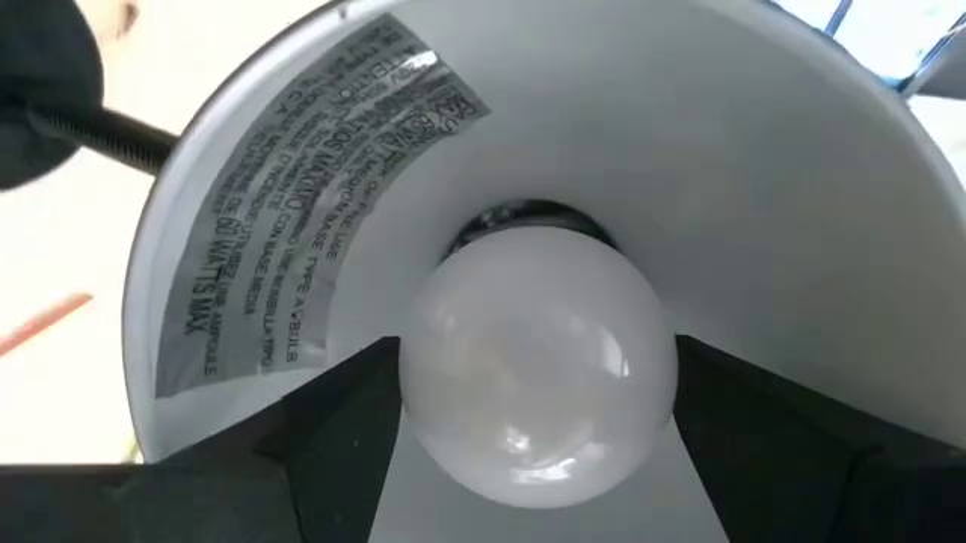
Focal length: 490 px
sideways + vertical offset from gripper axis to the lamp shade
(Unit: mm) left: 53 mm, up: 30 mm
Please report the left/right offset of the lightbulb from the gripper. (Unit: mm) left: 2 mm
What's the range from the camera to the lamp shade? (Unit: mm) 88 mm
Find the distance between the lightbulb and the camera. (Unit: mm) 89 mm
